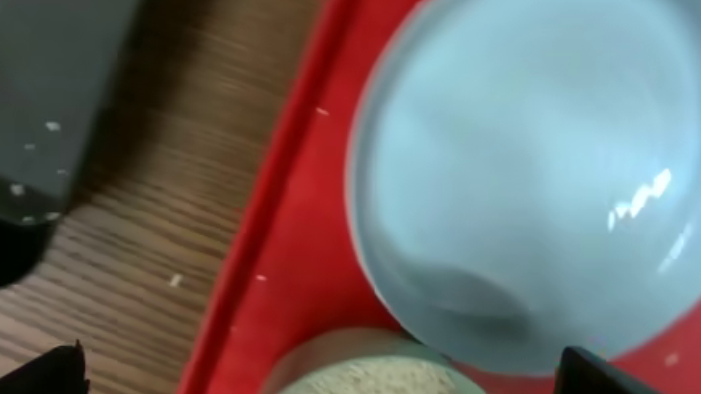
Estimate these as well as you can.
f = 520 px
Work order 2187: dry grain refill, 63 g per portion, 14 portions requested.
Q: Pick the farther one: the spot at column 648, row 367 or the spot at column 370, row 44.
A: spot at column 648, row 367
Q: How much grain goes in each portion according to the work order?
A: 63 g
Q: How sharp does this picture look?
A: It is rather soft and blurry overall.
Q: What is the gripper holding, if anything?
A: Nothing, as far as I can see.
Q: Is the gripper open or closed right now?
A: It is open, with its two tips far apart.
